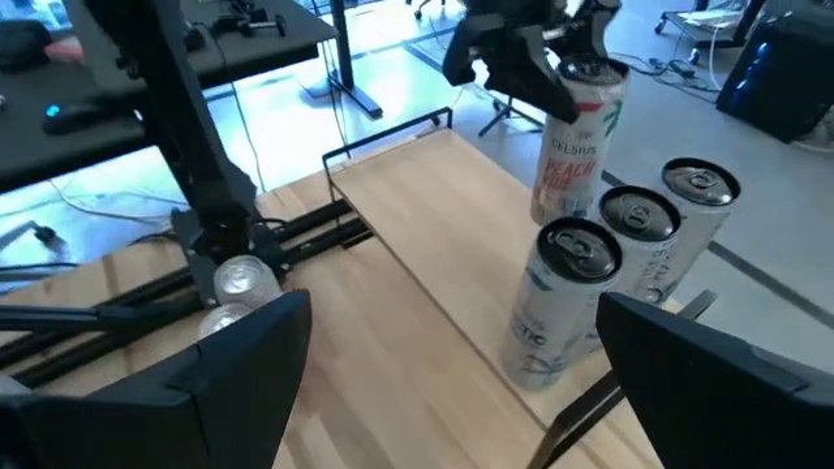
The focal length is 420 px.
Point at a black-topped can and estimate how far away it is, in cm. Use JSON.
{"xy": [699, 184], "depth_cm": 30.8}
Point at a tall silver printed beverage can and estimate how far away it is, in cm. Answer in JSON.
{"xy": [575, 261], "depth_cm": 26.1}
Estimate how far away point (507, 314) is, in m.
0.412
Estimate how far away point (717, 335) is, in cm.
7.9
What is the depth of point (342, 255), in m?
0.656
